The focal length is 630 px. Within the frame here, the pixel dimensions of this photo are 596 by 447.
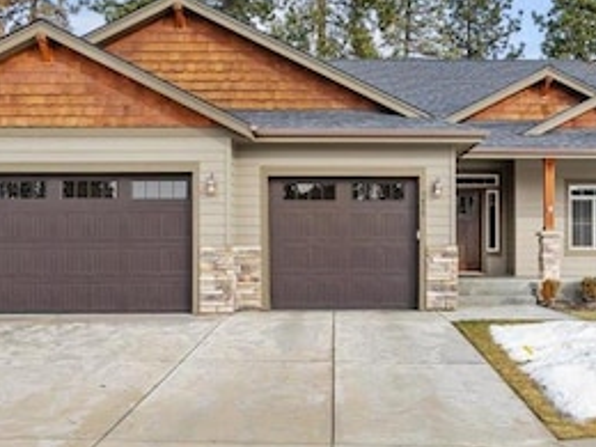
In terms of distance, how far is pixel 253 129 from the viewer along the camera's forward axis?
36.4ft

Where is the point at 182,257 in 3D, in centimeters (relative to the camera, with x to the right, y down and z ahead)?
(-196, 61, 1109)

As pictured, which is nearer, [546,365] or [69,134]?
[546,365]

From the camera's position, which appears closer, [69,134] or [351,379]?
[351,379]

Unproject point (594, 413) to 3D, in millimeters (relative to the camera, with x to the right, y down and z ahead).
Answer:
(2528, 1618, 5146)

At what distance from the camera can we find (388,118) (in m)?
12.3

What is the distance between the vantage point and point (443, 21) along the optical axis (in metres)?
31.3

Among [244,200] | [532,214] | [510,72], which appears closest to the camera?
[244,200]

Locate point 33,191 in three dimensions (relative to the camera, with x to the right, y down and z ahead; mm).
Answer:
(-4465, -524, 11194)

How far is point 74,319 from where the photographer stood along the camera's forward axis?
34.3 feet

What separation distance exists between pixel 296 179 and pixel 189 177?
191 cm

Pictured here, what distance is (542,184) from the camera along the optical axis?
14.4 meters

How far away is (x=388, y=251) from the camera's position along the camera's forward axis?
37.3 feet

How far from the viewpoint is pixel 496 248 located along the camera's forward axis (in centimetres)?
1513

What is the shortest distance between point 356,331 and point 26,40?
23.8ft

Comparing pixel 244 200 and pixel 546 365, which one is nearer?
pixel 546 365

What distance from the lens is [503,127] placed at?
48.3 feet

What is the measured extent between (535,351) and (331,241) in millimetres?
4738

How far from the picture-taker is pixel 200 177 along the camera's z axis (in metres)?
10.9

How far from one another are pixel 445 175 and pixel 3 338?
750 cm

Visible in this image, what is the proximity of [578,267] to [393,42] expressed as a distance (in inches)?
728

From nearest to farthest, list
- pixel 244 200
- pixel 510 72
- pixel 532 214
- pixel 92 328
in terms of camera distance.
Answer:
1. pixel 92 328
2. pixel 244 200
3. pixel 532 214
4. pixel 510 72

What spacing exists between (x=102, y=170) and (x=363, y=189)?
453cm
